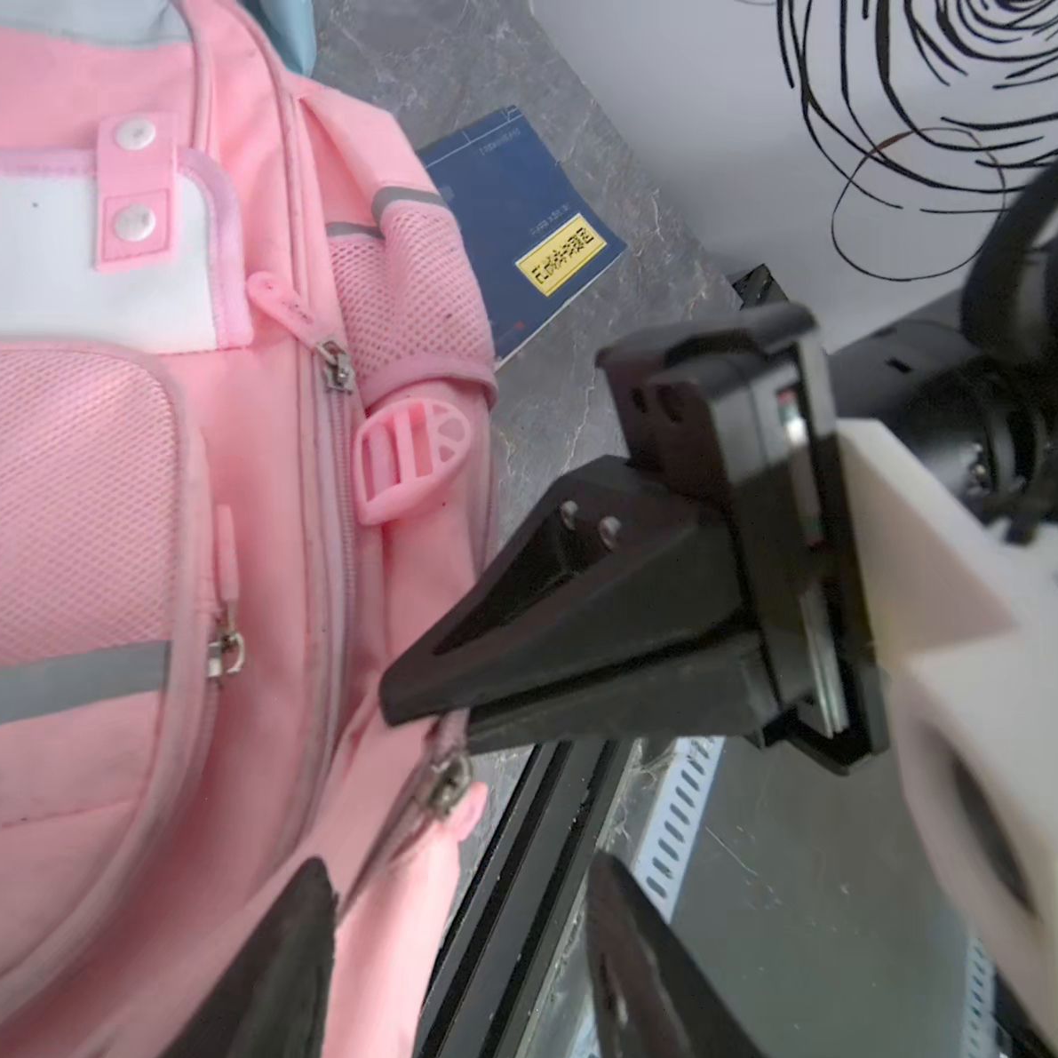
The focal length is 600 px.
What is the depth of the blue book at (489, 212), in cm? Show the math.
Physical span ≈ 13.0 cm
Endpoints: (435, 143), (563, 306)
Span in the image = √((563 − 435)² + (306 − 143)²) = 207 px
Distance from the camera = focal length × physical span / span in the image = 600 × 13.0 / 207 = 37.7 cm
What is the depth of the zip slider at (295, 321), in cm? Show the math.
Physical span ≈ 4.9 cm
Endpoints: (253, 274), (355, 386)
Span in the image = √((355 − 253)² + (386 − 274)²) = 151 px
Distance from the camera = focal length × physical span / span in the image = 600 × 4.9 / 151 = 19.5 cm
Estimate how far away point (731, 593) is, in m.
0.115
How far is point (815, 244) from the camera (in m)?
0.554
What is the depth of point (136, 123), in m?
0.200
